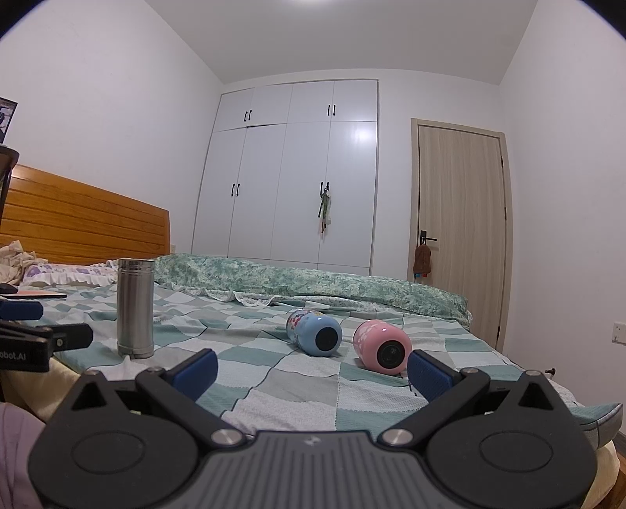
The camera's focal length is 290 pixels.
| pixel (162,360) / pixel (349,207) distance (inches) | 86.4 |
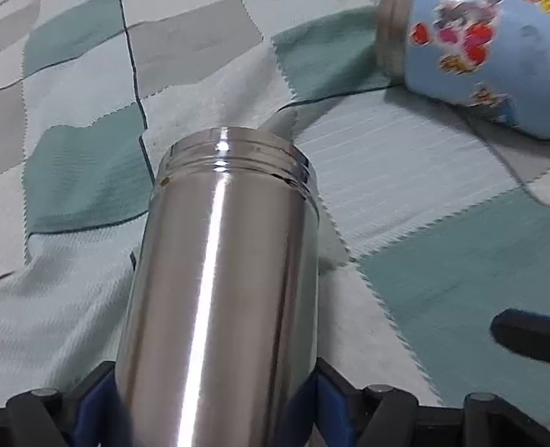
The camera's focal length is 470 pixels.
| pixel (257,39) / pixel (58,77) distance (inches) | 6.4 |
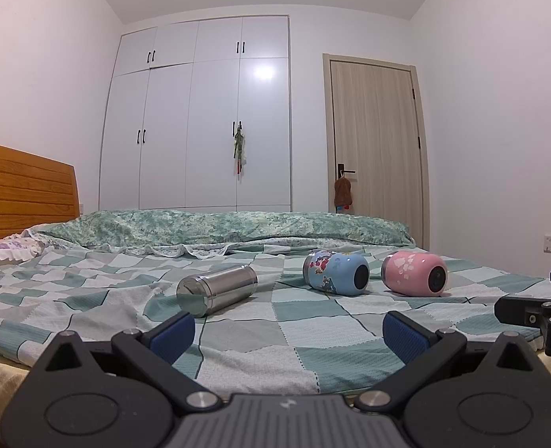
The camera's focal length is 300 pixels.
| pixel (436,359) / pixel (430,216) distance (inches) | 105.4 |
